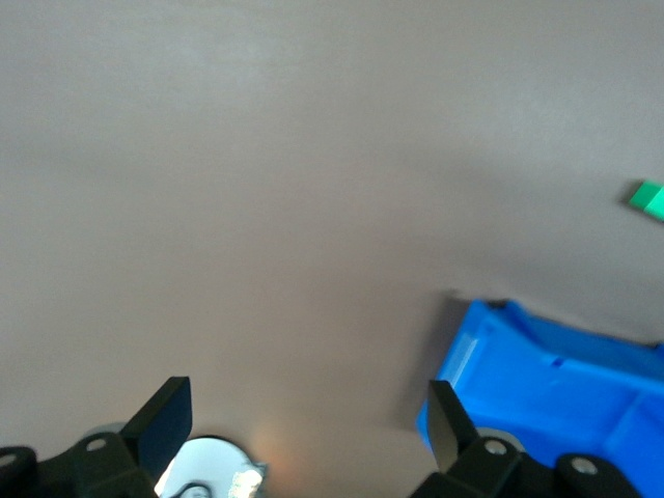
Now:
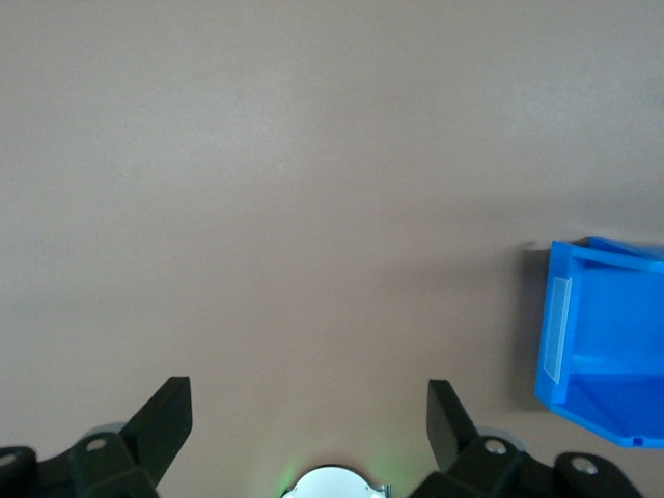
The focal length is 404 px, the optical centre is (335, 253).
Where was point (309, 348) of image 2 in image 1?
[221, 330]
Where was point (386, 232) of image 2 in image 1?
[324, 244]
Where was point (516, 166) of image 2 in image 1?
[465, 218]
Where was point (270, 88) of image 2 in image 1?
[243, 62]
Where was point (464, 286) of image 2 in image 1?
[383, 313]
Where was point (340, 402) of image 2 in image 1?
[240, 384]
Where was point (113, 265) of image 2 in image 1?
[28, 195]
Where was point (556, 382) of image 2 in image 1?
hidden
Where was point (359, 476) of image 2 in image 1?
[240, 451]
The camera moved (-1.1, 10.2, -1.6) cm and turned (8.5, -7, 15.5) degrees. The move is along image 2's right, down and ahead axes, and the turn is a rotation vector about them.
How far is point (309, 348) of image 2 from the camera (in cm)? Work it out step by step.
In image 1: (221, 330)
Lens distortion: small
Corrected for the turn = (221, 330) rotated by (-8.5, 7, -15.5) degrees = (302, 413)
Disparity in y = 413 - 348 = 65 px
Pixels from centre = 413 - 253 = 160 px
Depth = (focal length * move down - pixels from centre * move ahead) / disparity = (404 * 10.2 - 160 * (-1.6)) / 65 = (4120.8 - (-256)) / 65 = 4376.8 / 65 = 67.3 cm
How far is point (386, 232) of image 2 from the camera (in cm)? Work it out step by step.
In image 1: (324, 244)
Lens distortion: small
Corrected for the turn = (324, 244) rotated by (-8.5, 7, -15.5) degrees = (379, 300)
Disparity in y = 300 - 232 = 68 px
Pixels from centre = 300 - 253 = 47 px
Depth = (focal length * move down - pixels from centre * move ahead) / disparity = (404 * 10.2 - 47 * (-1.6)) / 68 = (4120.8 - (-75.2)) / 68 = 4196 / 68 = 61.7 cm
